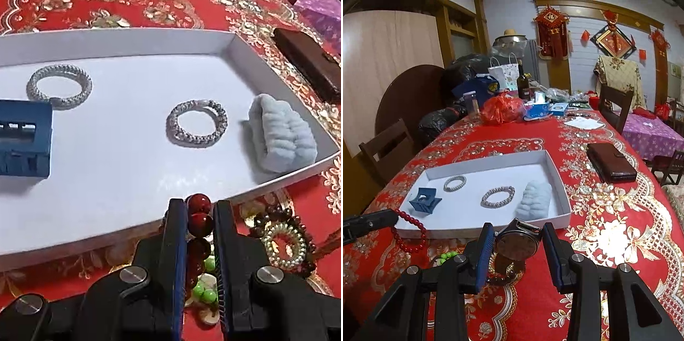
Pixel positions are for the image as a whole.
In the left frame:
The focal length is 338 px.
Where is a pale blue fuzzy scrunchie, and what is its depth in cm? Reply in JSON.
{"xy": [281, 135], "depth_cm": 29.9}
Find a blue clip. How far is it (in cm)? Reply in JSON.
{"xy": [8, 146], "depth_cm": 20.0}
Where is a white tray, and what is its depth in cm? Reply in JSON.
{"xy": [103, 189], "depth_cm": 23.9}
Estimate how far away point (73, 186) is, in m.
0.232
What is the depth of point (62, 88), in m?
0.295
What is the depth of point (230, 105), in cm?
36.2
